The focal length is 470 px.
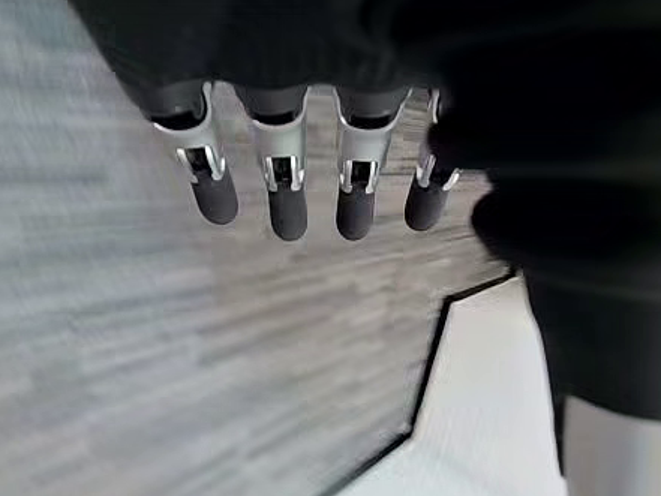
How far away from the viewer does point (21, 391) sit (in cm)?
60.2

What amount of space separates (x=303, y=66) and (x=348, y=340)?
106.3 centimetres

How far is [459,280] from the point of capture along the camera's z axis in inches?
55.73

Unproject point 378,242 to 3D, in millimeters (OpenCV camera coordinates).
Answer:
(107, -11, 1063)

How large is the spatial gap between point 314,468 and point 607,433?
1263mm

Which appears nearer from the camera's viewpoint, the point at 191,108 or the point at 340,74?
the point at 340,74

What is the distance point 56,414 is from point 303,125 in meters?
0.693

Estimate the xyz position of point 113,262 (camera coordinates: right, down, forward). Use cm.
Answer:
(-29.9, 2.2, 64.3)

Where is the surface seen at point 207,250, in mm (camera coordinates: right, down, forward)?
(-196, 6, 749)

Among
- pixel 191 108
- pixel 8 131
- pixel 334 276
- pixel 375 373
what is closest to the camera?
pixel 191 108

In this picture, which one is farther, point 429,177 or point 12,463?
point 12,463

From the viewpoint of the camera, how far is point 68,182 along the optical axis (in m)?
0.575

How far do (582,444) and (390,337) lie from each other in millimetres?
1199

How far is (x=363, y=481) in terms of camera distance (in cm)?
133.9

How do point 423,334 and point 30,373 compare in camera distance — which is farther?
point 423,334

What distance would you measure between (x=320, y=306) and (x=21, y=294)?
1.828ft

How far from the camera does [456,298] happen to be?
4.718 ft

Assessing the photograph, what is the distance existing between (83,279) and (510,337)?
3.640 ft

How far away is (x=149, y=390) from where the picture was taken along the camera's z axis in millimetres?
748

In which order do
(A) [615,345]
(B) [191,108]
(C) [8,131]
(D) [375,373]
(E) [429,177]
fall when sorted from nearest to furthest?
(A) [615,345] < (B) [191,108] < (E) [429,177] < (C) [8,131] < (D) [375,373]

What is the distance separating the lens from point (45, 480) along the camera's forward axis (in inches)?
26.10

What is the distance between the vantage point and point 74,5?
0.239ft

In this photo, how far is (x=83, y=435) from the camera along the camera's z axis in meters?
0.685
